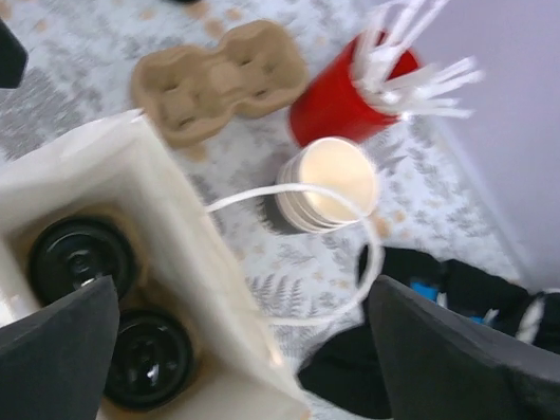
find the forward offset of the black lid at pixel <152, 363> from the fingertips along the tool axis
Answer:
3 inches.
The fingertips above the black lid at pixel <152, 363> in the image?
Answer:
Yes.
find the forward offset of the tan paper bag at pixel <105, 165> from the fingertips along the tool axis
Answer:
6 inches.
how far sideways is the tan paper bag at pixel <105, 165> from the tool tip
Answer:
4 inches to the left.
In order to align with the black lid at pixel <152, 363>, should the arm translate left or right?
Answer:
Left.
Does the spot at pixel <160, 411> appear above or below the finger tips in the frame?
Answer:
Below.
